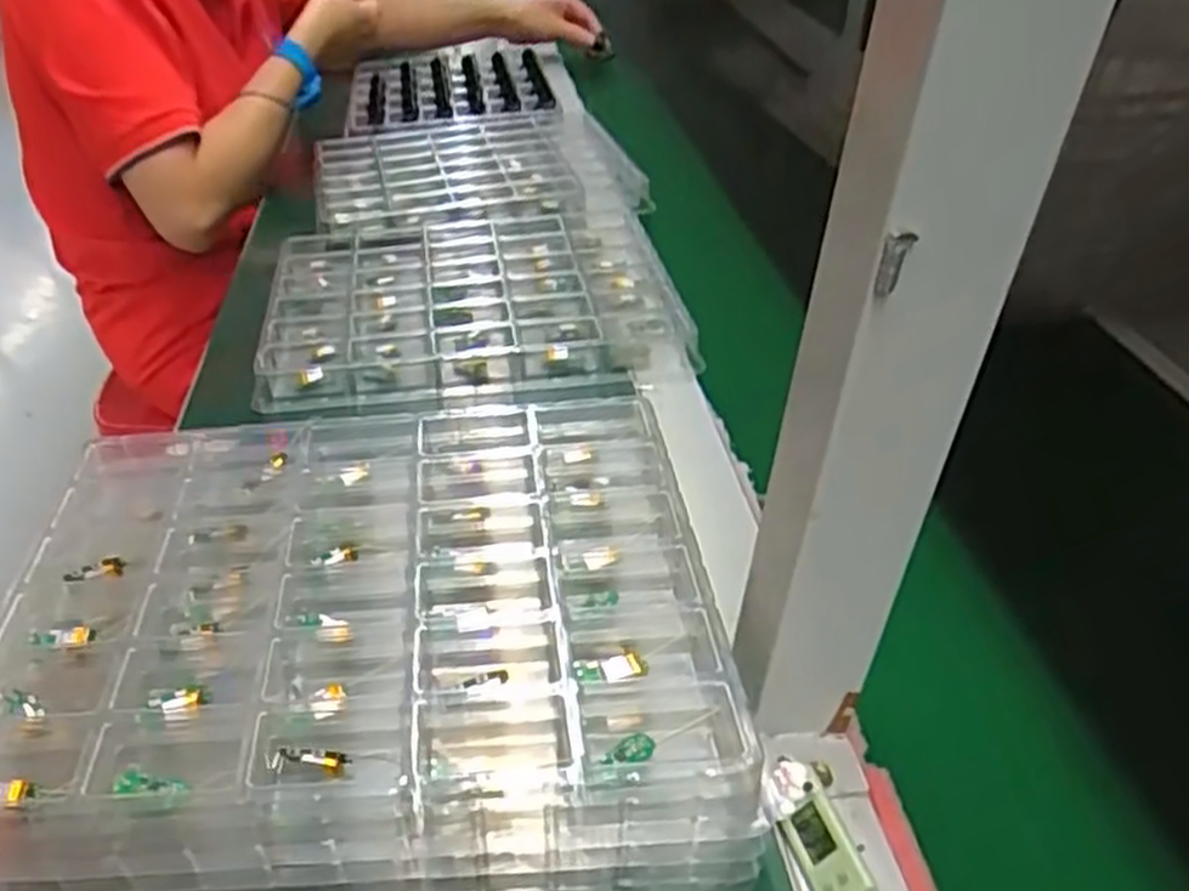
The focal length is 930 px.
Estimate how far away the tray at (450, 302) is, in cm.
69.9
